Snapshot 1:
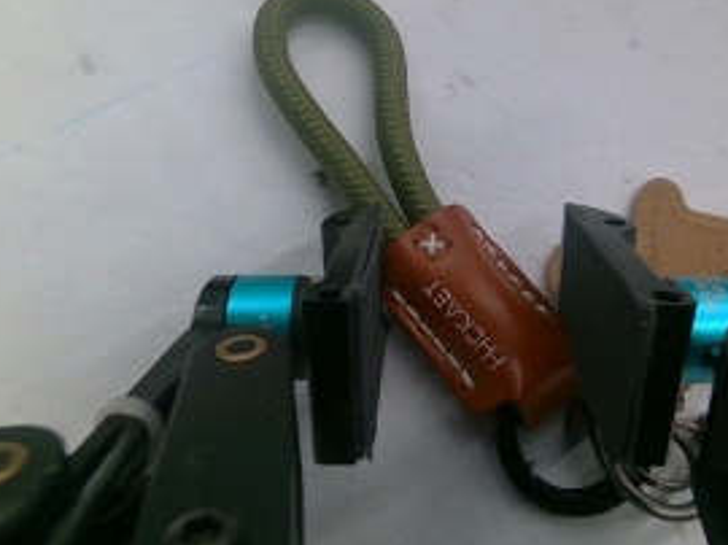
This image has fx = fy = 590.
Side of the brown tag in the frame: right.
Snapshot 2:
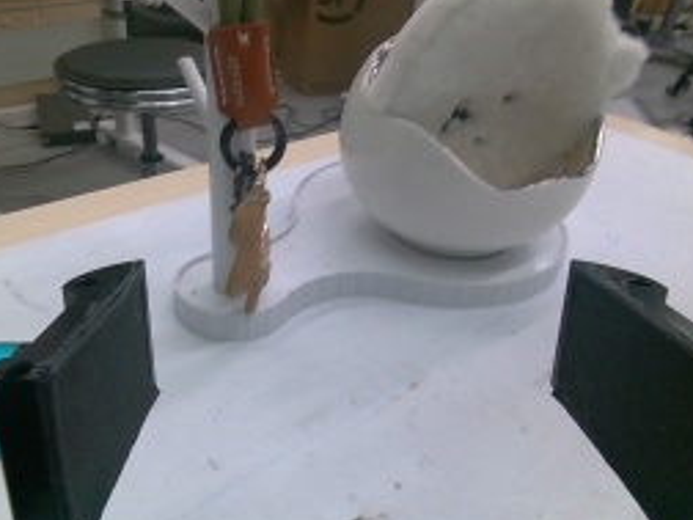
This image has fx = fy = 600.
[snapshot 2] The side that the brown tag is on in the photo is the left.
